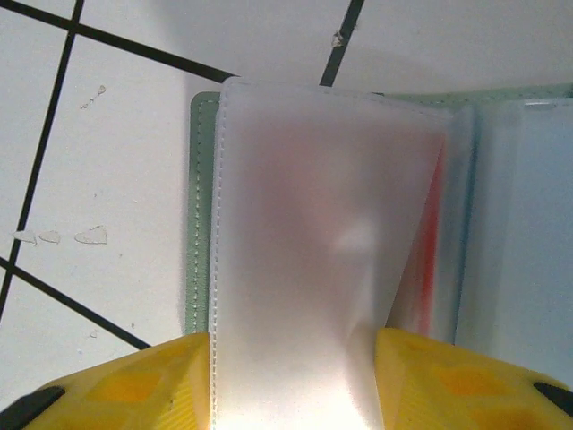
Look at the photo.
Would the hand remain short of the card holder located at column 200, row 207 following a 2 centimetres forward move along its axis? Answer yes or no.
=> Yes.
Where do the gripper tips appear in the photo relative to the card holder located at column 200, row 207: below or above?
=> Below.
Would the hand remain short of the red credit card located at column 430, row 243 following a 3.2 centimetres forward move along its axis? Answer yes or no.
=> No.
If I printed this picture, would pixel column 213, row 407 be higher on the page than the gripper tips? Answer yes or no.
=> No.
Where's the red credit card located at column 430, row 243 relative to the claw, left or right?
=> right
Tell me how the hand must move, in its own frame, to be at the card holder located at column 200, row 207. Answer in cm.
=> 3.1 to the left, 2.2 up, 4.1 forward
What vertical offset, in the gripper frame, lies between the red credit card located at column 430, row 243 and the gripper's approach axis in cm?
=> 2.4 up
